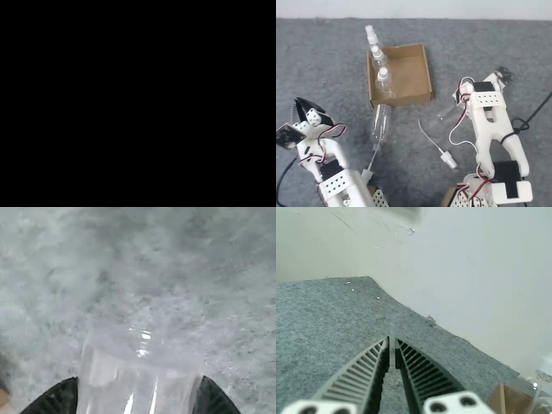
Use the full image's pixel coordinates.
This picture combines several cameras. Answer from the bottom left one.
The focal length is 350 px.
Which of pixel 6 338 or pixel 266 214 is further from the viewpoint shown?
pixel 6 338

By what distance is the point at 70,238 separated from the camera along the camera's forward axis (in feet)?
0.562

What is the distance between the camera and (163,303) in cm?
16.8

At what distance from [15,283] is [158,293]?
7.5 cm

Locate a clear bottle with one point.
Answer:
(138, 368)

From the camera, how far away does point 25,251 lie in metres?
0.178

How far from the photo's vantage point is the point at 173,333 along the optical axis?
16.9 cm

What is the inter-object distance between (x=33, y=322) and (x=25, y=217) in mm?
53

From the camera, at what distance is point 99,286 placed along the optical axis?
17.3cm

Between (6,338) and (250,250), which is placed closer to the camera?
(250,250)

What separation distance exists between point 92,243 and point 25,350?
2.74 inches

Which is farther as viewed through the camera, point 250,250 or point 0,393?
point 0,393

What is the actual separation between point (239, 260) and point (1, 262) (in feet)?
0.385

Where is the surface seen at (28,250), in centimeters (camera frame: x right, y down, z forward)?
(-5.5, -3.0, 17.7)

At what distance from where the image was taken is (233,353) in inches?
6.48

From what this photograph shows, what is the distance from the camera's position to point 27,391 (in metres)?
0.193

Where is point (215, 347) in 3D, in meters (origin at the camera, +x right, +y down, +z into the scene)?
(0.037, 0.018, 0.166)

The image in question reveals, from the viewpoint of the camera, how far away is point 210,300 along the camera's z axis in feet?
0.533
